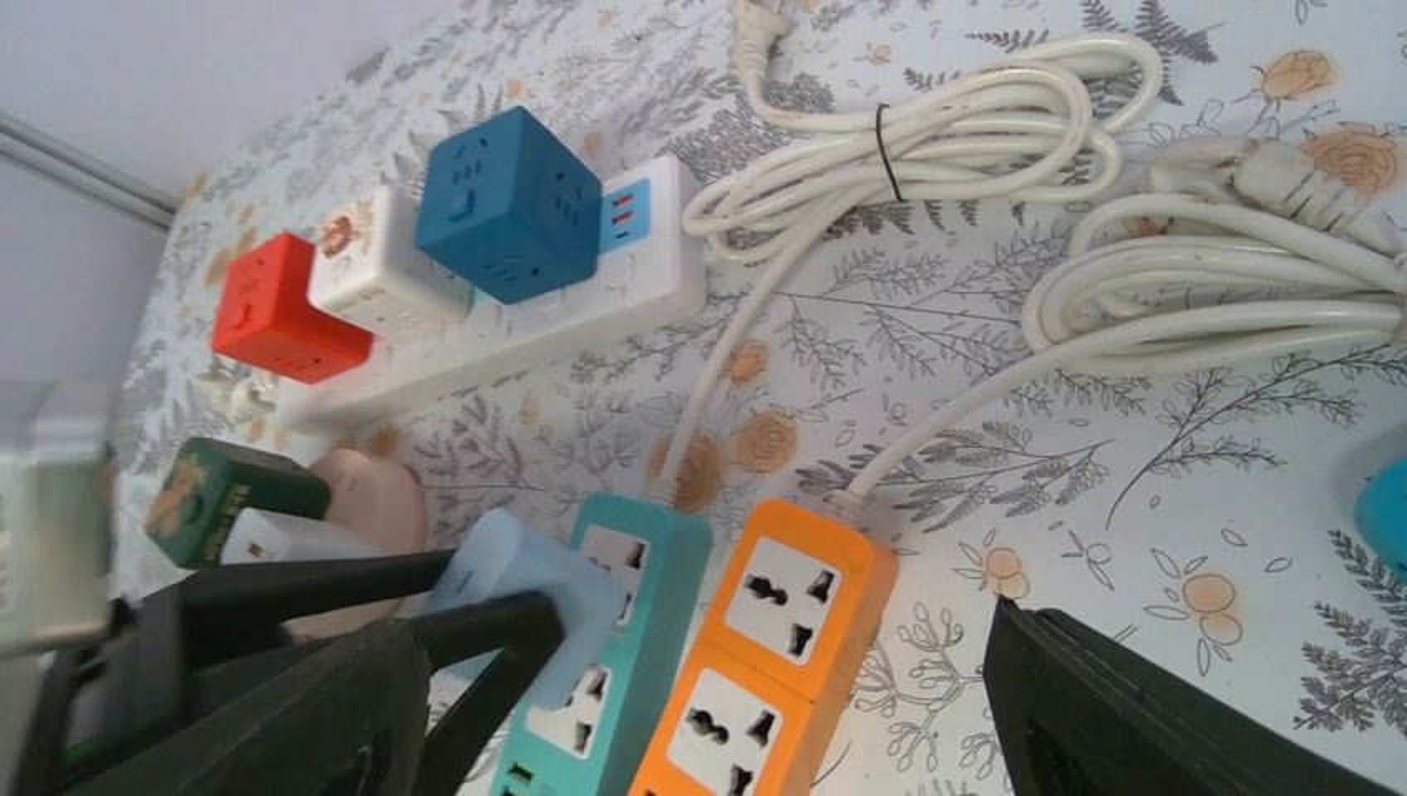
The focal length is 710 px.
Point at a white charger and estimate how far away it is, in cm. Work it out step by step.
Position in the image: (379, 286)
Edge pixels: (335, 211), (419, 337)
Size in pixels = √((419 - 335)² + (337 - 211)²) = 151 px
True size ≈ 7.4 cm
Distance = focal length × true size / size in pixels = 710 × 7.4 / 151 = 34.8 cm
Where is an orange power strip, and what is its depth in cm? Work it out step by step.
Position in the image: (749, 720)
Edge pixels: (695, 642), (843, 705)
Size in pixels = √((843 - 695)² + (705 - 642)²) = 161 px
True size ≈ 5.5 cm
Distance = focal length × true size / size in pixels = 710 × 5.5 / 161 = 24.3 cm
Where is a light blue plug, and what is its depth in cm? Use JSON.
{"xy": [505, 563], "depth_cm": 18.4}
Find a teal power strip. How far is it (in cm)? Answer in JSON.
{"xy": [573, 747], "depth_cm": 26.5}
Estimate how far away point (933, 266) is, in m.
0.287
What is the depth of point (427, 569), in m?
0.200
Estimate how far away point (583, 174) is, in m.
0.344
